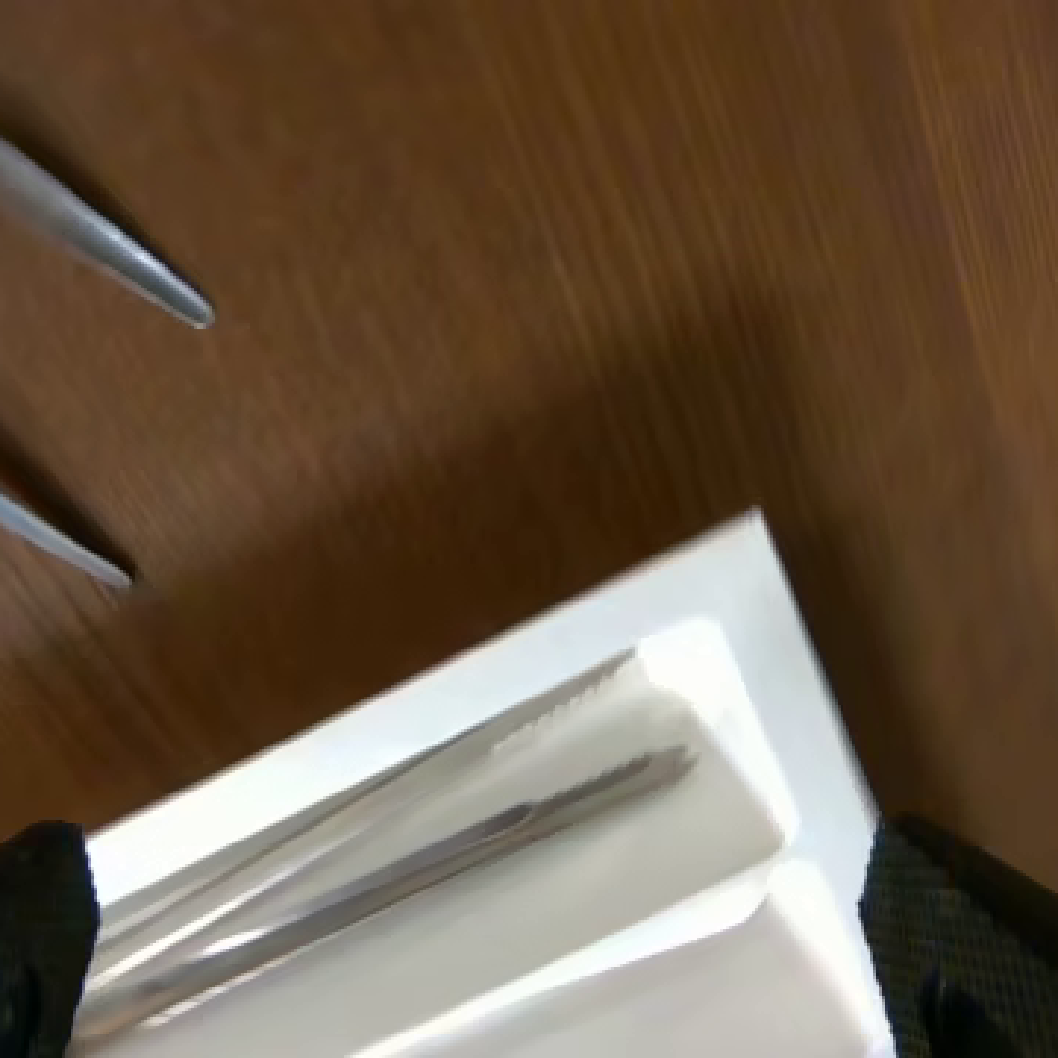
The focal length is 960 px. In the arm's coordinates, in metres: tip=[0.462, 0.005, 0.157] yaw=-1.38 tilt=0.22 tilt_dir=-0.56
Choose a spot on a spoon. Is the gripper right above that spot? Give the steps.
Spoon: at (77, 224)
Going straight down, the gripper lands at: (393, 476)
Error right in the image ≈ -0.072 m
Error up in the image ≈ 0.063 m
Image right, in the arm's axes = (cos(yaw), sin(yaw)) = (cos(-1.38), sin(-1.38)) = (0.190, -0.982)
Image up, in the arm's axes = (-sin(yaw), cos(yaw)) = (0.982, 0.190)
Move = error right × image right + error up × image up = -0.072 × (0.190, -0.982) + 0.063 × (0.982, 0.190) = (0.048, 0.083) m
Goal = tip + move = (0.462, 0.005) + (0.048, 0.083) = (0.510, 0.088) m
Distance to move = √(0.048² + 0.083²) = 0.096 m
Lined up (within 0.02 m)? 0.096 ≥ 0.02, so no
